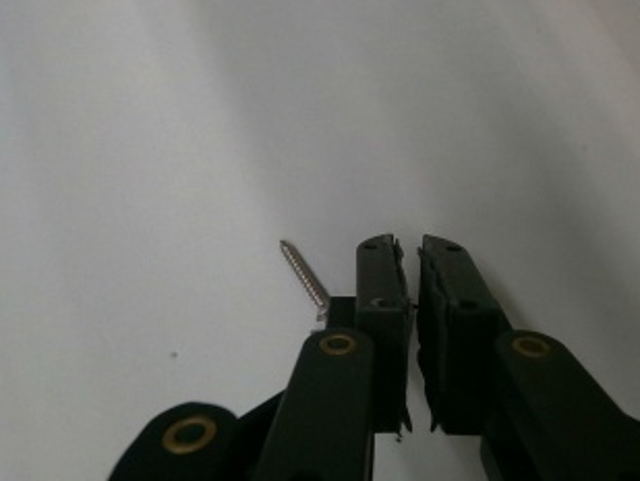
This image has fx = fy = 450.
Distance of the small silver screw seen at column 301, row 276 relative to point column 98, row 220 (cm)? -> ~6.2 centimeters
Distance of point column 504, row 25 relative to point column 81, row 27 (cm)? -> ~13.6 centimeters
Distance of point column 46, row 314 relative to point column 564, row 357 (cm)? -> ~12.8 centimeters
Distance of point column 543, row 158 relative to point column 460, row 11 (cm)? -> ~5.4 centimeters
For this image, determine the depth of the small silver screw seen at column 301, row 276. Give it in cm. -> Approximately 12.1 centimeters.
